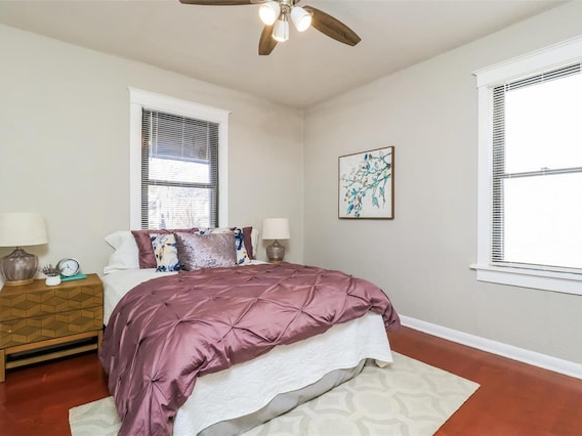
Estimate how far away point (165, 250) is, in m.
2.91
